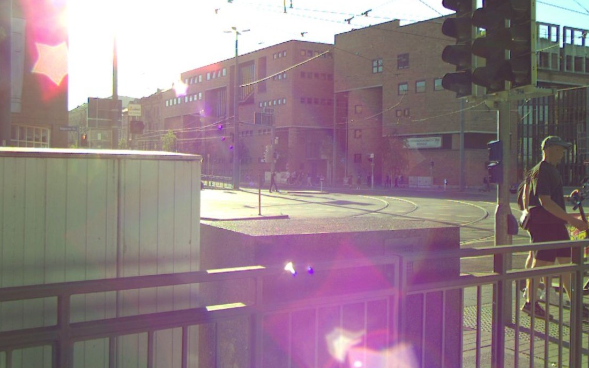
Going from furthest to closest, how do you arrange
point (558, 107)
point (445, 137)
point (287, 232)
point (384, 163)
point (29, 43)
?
point (445, 137)
point (558, 107)
point (384, 163)
point (29, 43)
point (287, 232)

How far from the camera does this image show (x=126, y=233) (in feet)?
40.2

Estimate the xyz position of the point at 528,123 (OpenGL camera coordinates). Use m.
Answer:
(28.66, 7.26, -68.22)

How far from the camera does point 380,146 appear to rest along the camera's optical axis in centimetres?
6521

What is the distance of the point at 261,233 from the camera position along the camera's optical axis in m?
12.6

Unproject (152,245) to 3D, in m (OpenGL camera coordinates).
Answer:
(-2.92, -1.21, -10.65)

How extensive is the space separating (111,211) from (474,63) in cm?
1668

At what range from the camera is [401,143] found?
247 feet

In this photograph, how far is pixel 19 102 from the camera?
2110 centimetres

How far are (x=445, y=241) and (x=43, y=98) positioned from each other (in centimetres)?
2186

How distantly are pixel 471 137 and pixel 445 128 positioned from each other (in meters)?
6.69

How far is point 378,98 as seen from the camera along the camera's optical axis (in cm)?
7479

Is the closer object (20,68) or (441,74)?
(441,74)

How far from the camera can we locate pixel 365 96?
2934 inches

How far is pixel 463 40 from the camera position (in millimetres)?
5418

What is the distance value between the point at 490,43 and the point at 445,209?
16967 millimetres

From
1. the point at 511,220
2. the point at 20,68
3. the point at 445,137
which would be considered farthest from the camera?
the point at 445,137

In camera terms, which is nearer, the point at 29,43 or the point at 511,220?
the point at 511,220

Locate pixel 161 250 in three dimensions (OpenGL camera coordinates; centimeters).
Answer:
(-251, -121, -975)

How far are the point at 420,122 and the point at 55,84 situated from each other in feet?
165

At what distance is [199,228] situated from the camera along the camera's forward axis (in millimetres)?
13670

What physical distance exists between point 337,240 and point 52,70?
68.0ft

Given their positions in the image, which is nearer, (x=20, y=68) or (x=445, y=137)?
(x=20, y=68)
